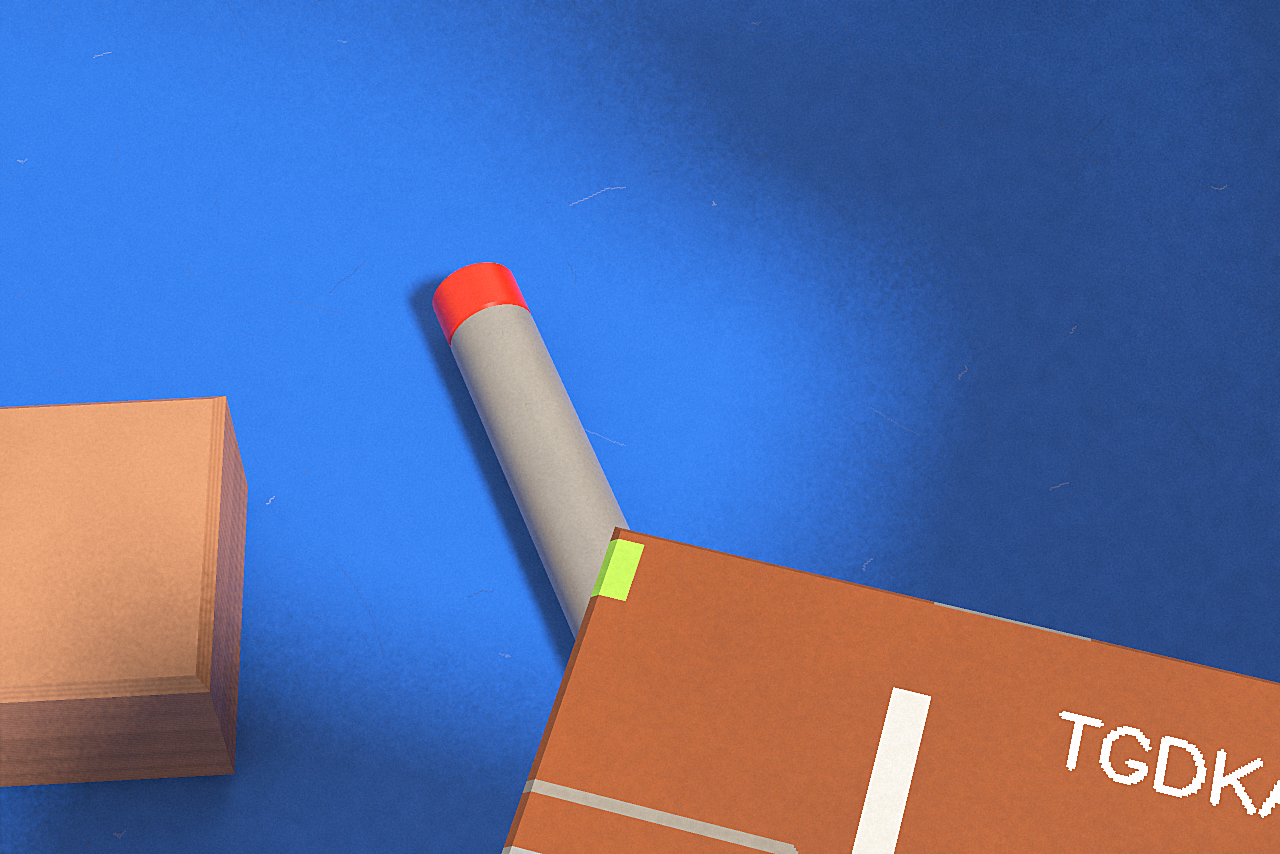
Can you see whether the spot at (65, 595) or the spot at (640, 277) is farther from the camera?
the spot at (640, 277)

Along the viewing direction, how far away is the spot at (111, 463), in cm?
roughly 38.8 cm

In this picture, how far from the camera is the spot at (211, 420), in cm?
roughly 39.3 cm

What distance separates the spot at (13, 531) from the camera, in cm?
roughly 38.0 cm

How far is the spot at (65, 595) away from the spot at (640, 277), in cm?
roughly 13.4 cm

What depth would a depth sensor at the camera report for the spot at (758, 504), in cm?
roughly 42.0 cm

Could you tell me how far apart the spot at (211, 420) and the spot at (440, 657) really are, in cm?
roughly 5.6 cm

